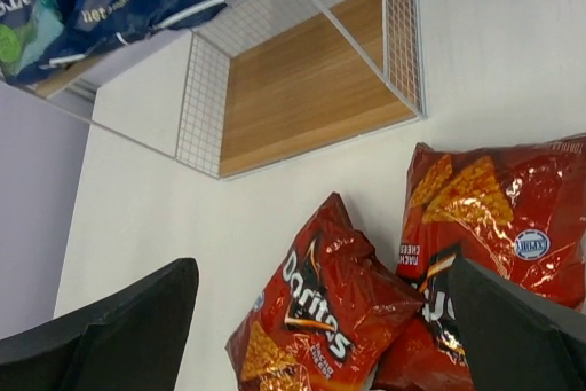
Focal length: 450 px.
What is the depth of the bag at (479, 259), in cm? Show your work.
True size ≈ 13.7 cm
Endpoints: (400, 246), (584, 277)
Size in the image = √((584 − 400)² + (277 − 246)²) = 187 px
Distance = focal length × true size / size in the image = 450 × 13.7 / 187 = 33.0 cm
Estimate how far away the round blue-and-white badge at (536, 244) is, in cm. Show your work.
True size ≈ 2.4 cm
Endpoints: (514, 244), (549, 244)
Size in the image = 549 − 514 = 35 px
Distance = focal length × true size / size in the image = 450 × 2.4 / 35 = 30.9 cm
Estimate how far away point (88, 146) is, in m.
0.895
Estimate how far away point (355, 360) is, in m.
0.375
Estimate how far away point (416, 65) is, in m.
0.469
